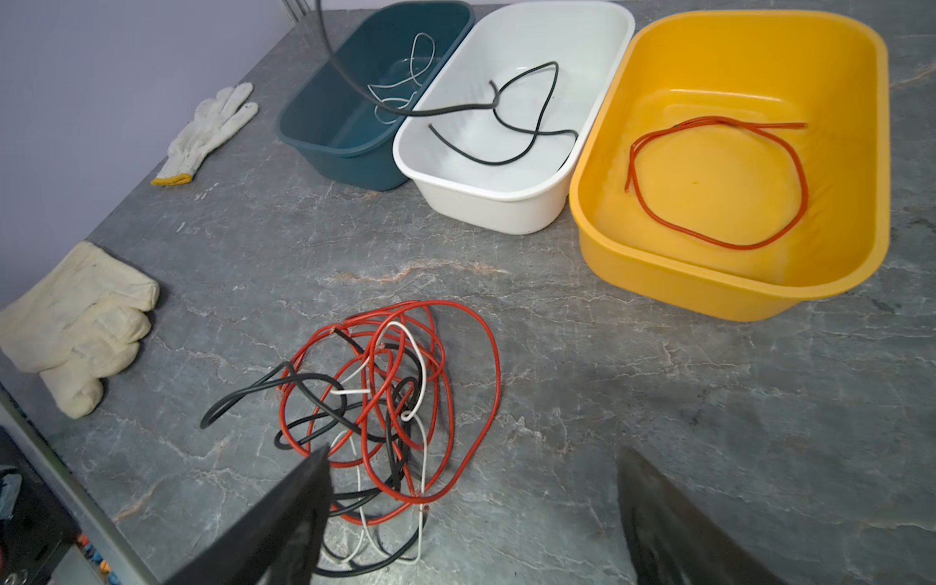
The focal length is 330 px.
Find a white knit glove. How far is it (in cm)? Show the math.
Pixel: (219, 120)
Edge pixels: (153, 184), (251, 84)
Span in pixels = √((251 - 153)² + (184 - 84)²) = 140 px
True span ≈ 21.7 cm
Distance = focal length × true span / span in pixels = 330 × 21.7 / 140 = 51.1 cm
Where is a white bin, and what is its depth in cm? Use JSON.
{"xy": [576, 33], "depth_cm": 34.6}
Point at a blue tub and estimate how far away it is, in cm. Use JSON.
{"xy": [326, 123], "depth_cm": 40.7}
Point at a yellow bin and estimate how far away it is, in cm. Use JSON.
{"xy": [752, 66], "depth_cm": 28.6}
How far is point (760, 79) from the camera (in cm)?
28.9
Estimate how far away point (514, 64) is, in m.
0.394
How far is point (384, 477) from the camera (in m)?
0.232
